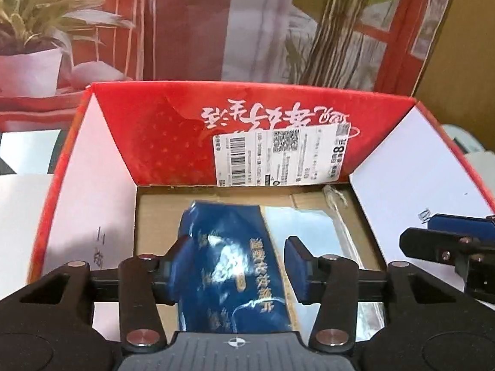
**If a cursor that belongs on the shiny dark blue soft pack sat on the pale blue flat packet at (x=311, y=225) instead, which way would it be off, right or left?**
Right

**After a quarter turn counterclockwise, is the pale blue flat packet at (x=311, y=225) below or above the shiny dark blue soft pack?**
Above

